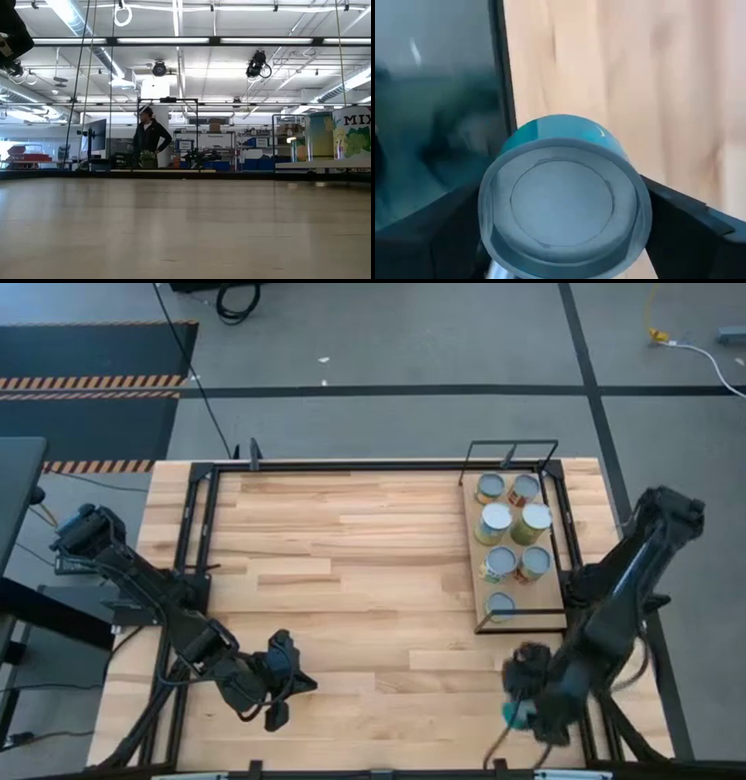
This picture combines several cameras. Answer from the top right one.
[request] Estimate the camera's range to the spot at (x=471, y=260). Measure in centimeters. Just the number.
[reply] 8.3
[request] distance camera the teal can at (x=563, y=203)
Measure in centimeters. Just the number.
[reply] 9.4
[request] i need the depth for the spot at (x=540, y=87)
Measure in centimeters. Just the number.
[reply] 26.3
[request] Say whether the spot at (x=731, y=74) is located less than 40 cm from the camera that shot this. Write 1 for yes and 0 for no.
[reply] 1
[request] Calculate the distance from the teal can at (x=563, y=203) to the spot at (x=435, y=244). Measure in centimeters. Just the number.
[reply] 4.8
